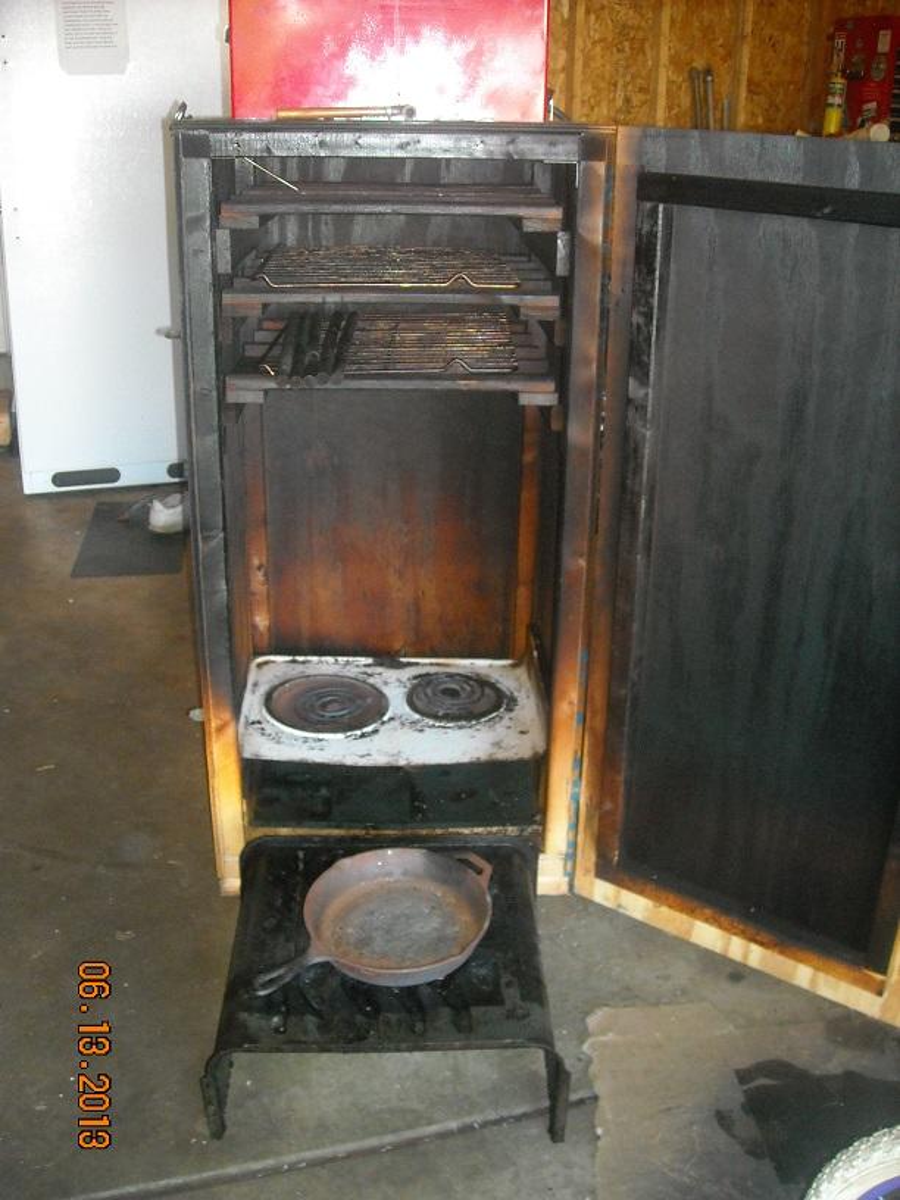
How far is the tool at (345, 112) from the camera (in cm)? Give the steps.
Opposite edges: (275, 113), (415, 112)
Physical size parallel to the image plane ≈ 22.0 cm
Size in pixels = √((415 − 275)² + (113 − 112)²) = 140 px
Focal length ≈ 1210 px
Depth = focal length × physical size / size in pixels = 1210 × 22.0 / 140 = 190.1 cm
